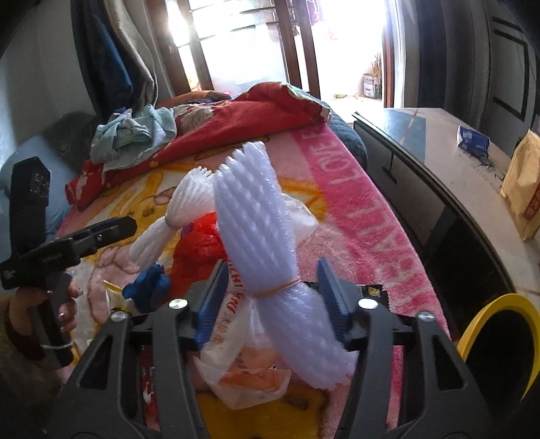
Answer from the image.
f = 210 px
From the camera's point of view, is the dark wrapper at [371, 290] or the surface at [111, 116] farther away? the surface at [111, 116]
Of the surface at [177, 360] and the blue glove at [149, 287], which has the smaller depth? the surface at [177, 360]
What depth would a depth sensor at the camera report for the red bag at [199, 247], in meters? 0.17 meters
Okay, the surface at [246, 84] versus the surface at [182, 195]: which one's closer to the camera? the surface at [182, 195]
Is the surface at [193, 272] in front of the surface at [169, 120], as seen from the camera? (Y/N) Y
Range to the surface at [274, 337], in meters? 0.10 meters
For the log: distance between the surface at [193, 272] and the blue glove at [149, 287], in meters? 0.05 meters
